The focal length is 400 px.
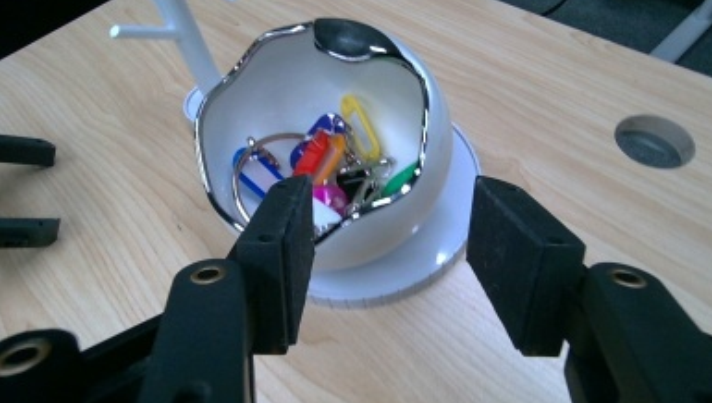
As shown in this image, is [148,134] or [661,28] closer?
[148,134]

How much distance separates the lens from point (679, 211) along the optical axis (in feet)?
0.81

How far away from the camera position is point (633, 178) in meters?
0.26

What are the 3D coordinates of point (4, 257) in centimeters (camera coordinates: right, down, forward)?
(-25.2, 4.0, 29.0)

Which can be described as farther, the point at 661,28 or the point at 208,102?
the point at 661,28

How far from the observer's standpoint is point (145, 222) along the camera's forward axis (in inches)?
11.46

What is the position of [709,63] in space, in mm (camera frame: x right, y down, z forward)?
(1048, -409, 1165)

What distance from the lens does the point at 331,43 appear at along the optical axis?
18.9 centimetres

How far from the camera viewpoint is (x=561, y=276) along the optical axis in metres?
0.07

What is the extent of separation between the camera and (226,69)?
373 mm

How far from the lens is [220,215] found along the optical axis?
0.20 m

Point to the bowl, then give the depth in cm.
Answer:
(404, 189), 17.2 cm

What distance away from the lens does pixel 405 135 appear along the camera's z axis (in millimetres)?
255

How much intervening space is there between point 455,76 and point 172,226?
0.821 feet

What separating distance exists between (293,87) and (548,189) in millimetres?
181

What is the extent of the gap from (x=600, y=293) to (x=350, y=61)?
0.491 ft

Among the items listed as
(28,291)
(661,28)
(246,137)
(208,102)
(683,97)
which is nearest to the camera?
(208,102)

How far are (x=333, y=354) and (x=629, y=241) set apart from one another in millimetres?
190
